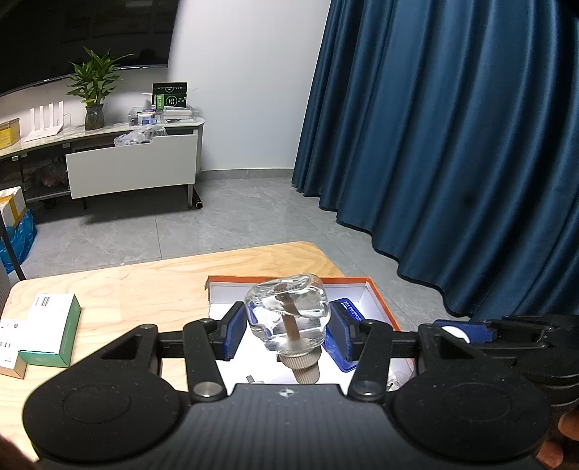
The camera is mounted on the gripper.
Prompt: Give me the range from the camera to point (375, 44). Round it.
Response: The distance between the camera and point (375, 44) comes out to 1.1 metres.

Prompt: Point (306, 36) or point (495, 315): which one is farther away from the camera?
Response: From the camera's viewpoint, the farther of point (306, 36) and point (495, 315) is point (306, 36).

Prompt: the depth at point (459, 87)? Round it.
Response: The z-distance from the camera to point (459, 87) is 0.8 metres.

Prompt: I'd like to know the distance between point (317, 24) and point (495, 315). Round it.
Response: A string stretched from point (317, 24) to point (495, 315) would measure 1.8 metres.

Prompt: In this picture, how far from the camera is point (350, 118)? Round it.
Response: Seen from the camera, point (350, 118) lies at a depth of 1.3 metres.

Prompt: Along the viewing direction, how far away is point (343, 56)? Round it.
Response: The camera is separated from point (343, 56) by 1.2 metres.

